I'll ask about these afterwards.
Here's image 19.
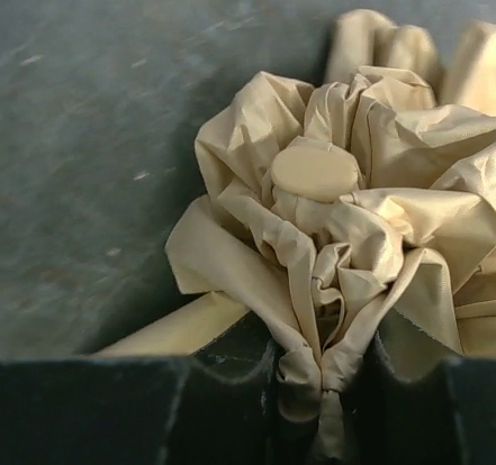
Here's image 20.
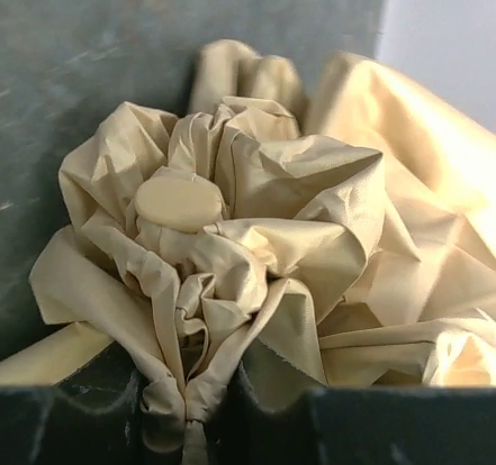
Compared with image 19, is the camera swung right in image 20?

yes

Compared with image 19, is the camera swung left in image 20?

no

